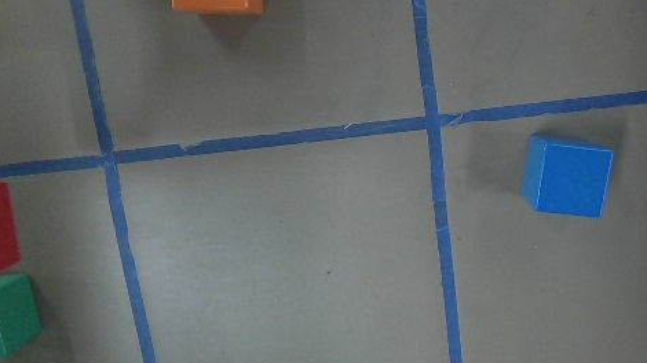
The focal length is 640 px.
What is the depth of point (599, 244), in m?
0.514
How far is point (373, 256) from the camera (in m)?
0.510
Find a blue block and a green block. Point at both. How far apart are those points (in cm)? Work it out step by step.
Blue block: at (567, 169), depth ~ 45.0 cm
Green block: at (7, 319), depth ~ 47.1 cm
Offset across the image ~ 42.3 cm
Depth offset = 47.1 - 45.0 = 2.1 cm
Distance = sqrt(offset across the image**2 + depth offset**2) = sqrt(42.3**2 + 2.1**2) = 42.4 cm
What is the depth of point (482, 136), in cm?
49.3
